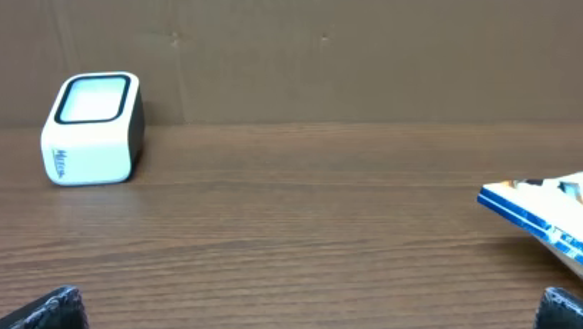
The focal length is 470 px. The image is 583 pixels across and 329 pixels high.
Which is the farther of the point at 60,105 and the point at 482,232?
the point at 60,105

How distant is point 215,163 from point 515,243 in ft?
1.07

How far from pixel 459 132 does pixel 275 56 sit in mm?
260

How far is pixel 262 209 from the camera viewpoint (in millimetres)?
455

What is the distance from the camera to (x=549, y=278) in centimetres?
35.4

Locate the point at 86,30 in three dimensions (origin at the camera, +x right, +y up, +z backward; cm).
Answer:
(-26.5, 17.4, -60.1)

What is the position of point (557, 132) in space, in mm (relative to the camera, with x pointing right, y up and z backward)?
(345, 42, -584)

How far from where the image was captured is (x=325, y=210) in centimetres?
44.8

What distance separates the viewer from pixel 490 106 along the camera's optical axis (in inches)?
24.38

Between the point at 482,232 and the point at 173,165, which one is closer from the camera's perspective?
the point at 482,232

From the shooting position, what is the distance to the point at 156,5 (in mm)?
580

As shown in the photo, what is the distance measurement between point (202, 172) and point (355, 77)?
237 millimetres

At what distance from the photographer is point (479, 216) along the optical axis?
431 mm

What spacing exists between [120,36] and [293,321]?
1.464ft

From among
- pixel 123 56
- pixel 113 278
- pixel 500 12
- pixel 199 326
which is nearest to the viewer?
pixel 199 326

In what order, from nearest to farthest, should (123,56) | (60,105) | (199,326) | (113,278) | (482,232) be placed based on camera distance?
(199,326) < (113,278) < (482,232) < (60,105) < (123,56)

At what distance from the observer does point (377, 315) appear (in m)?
0.33

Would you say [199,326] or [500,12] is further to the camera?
[500,12]

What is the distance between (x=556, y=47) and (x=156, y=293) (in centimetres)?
55.4

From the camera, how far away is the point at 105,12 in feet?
1.93

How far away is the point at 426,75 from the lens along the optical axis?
0.60m

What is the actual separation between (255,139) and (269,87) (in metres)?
0.08

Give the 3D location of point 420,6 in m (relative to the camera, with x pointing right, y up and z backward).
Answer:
(0.161, 0.197, -0.564)
